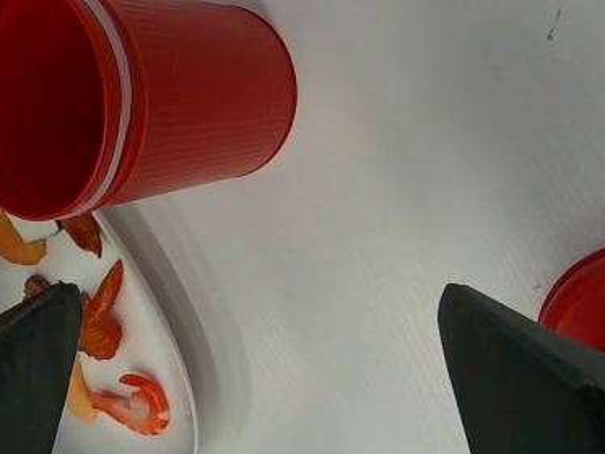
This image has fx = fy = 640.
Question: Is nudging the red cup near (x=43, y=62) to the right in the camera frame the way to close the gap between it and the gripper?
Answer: Yes

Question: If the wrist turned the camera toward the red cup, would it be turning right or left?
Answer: Left

